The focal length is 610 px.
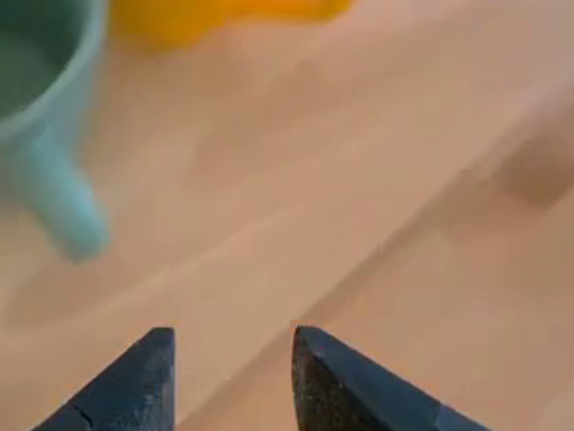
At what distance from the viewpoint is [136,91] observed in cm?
24.5

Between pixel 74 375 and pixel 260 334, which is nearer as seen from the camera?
pixel 74 375

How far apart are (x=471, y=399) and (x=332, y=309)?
0.111 m

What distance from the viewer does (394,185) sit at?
270 mm

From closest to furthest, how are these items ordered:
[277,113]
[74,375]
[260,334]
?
[74,375] → [260,334] → [277,113]

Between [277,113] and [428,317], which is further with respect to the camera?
[428,317]

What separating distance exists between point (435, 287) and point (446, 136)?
0.175m

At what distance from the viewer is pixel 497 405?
1.410 ft

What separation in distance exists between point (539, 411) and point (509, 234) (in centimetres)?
12.1

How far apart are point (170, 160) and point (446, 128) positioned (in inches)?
4.84

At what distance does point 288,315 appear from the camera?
245mm

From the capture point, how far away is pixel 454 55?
0.293 meters

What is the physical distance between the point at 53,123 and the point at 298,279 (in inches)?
4.96

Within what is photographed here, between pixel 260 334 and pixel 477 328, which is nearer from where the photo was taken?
pixel 260 334

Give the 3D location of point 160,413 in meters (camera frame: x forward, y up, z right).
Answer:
(0.076, -0.026, -0.016)

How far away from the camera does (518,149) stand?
47.7 centimetres

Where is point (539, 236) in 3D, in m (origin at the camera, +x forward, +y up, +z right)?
(0.467, -0.015, 0.174)

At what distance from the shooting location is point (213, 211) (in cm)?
24.4

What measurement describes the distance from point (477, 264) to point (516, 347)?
6.1 cm

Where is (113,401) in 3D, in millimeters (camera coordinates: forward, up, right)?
(71, -23, -21)

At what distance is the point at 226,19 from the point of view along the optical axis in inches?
9.74

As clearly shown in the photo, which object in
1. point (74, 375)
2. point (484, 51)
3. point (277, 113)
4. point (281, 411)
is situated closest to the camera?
point (74, 375)

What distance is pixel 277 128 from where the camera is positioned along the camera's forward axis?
0.852ft
